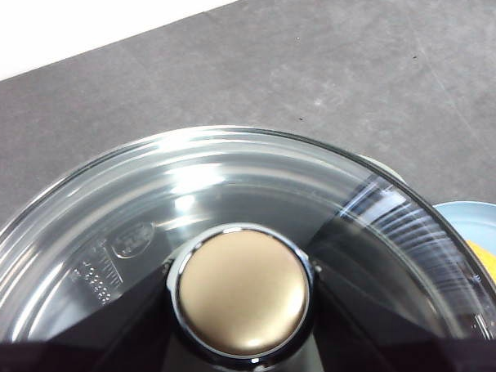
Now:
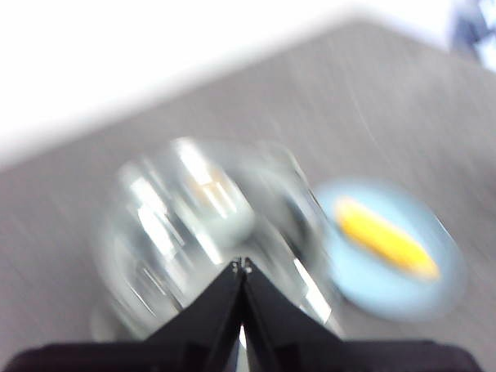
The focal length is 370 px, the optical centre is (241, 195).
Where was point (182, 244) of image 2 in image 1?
hidden
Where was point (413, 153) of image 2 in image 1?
out of view
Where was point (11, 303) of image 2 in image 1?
out of view
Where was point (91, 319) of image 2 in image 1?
out of view
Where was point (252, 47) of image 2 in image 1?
out of view
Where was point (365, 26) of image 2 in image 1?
out of view
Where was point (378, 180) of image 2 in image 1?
[474, 173]
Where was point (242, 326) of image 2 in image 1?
on the gripper
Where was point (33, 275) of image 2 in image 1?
out of view
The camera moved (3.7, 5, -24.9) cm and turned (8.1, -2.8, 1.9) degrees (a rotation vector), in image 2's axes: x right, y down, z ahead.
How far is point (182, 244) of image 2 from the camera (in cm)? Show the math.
Match in image 1: hidden, so can't triangulate
Depth by eye ≈ 46.1 cm
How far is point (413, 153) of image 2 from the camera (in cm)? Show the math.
Match in image 1: out of view, so can't triangulate
Depth by eye ≈ 68.6 cm
